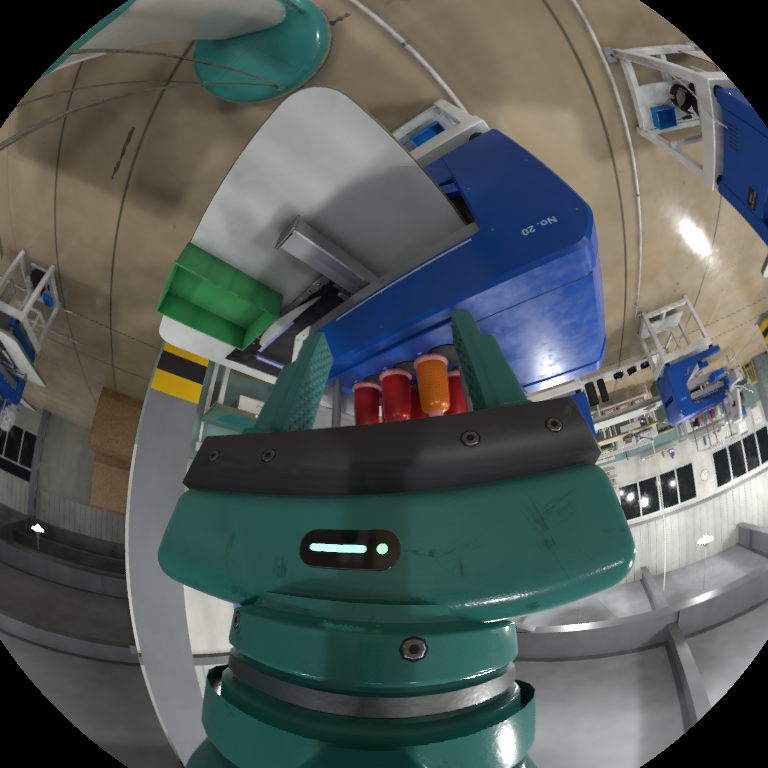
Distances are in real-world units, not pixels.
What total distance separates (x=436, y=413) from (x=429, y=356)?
0.10 metres

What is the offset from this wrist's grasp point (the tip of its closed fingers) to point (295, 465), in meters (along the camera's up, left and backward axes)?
(-0.046, 0.024, 0.088)

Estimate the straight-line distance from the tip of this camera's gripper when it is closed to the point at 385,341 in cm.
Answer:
33.7

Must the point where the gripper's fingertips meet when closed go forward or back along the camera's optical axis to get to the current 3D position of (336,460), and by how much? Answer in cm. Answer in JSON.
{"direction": "back", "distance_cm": 8.9}

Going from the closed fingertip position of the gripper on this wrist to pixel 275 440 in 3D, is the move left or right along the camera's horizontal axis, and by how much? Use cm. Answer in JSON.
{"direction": "left", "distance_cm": 3.2}

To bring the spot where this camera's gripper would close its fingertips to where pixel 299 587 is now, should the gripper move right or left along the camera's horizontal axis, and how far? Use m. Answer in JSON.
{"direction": "left", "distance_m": 0.018}

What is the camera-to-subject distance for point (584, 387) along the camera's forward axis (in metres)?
3.16

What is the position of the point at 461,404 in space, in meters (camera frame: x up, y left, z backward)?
(-0.040, -0.152, -0.530)

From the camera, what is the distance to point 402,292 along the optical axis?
475 millimetres

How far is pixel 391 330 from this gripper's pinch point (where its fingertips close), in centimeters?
32.0

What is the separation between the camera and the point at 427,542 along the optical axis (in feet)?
0.14

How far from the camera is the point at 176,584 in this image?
0.87m

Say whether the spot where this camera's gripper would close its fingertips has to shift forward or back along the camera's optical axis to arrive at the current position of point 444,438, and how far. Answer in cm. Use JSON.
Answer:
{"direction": "back", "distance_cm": 9.0}

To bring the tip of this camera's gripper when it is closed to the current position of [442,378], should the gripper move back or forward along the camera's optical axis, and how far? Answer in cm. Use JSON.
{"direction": "forward", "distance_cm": 33.3}

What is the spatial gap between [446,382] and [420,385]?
4.7 centimetres

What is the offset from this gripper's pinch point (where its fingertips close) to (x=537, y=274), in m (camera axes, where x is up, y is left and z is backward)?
(0.127, -0.212, -0.177)

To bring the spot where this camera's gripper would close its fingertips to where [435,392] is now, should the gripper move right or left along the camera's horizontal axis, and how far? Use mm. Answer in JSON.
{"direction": "right", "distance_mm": 85}

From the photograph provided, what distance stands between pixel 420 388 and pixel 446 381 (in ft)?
0.16

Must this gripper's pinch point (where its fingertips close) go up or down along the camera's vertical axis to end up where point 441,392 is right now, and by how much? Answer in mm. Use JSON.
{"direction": "down", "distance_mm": 41}

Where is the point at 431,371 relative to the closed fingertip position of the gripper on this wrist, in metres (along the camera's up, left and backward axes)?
(-0.004, -0.081, -0.335)
